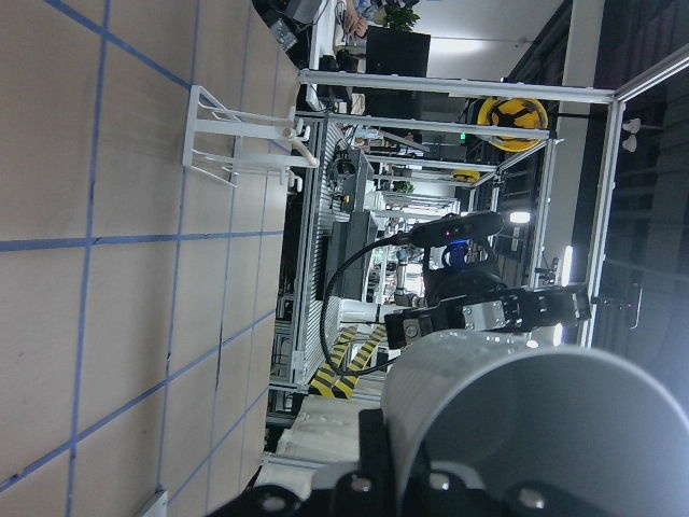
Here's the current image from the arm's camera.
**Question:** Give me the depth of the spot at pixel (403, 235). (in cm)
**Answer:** 49 centimetres

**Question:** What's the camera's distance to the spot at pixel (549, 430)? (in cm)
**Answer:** 18 centimetres

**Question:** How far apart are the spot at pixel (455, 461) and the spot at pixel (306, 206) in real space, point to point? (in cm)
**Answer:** 190 centimetres

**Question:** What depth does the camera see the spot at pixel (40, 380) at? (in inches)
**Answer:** 21 inches

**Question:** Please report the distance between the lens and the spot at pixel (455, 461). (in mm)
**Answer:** 193 millimetres

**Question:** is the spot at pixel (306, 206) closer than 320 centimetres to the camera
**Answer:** yes

